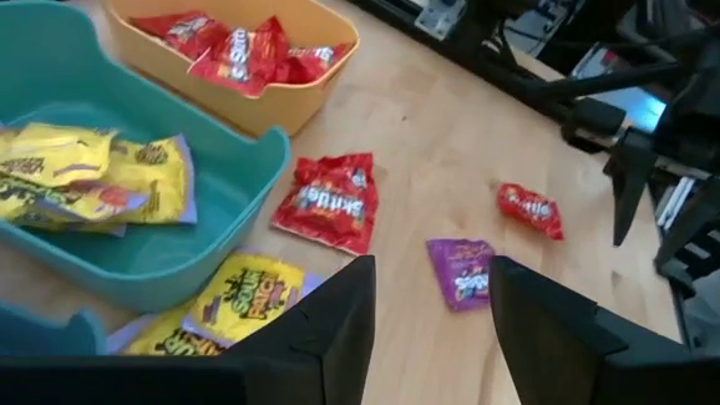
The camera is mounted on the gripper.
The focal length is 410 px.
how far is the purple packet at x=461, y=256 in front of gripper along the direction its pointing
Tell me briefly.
24.3 cm forward.
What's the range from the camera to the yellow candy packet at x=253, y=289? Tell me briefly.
About 27.7 cm from the camera.
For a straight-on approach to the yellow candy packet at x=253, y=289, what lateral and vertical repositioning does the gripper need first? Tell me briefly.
Approximately 11.3 cm to the left and 9.4 cm down.
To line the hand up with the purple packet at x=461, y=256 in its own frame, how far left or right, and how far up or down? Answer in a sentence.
Move the gripper 4.4 cm to the right and 11.9 cm down.
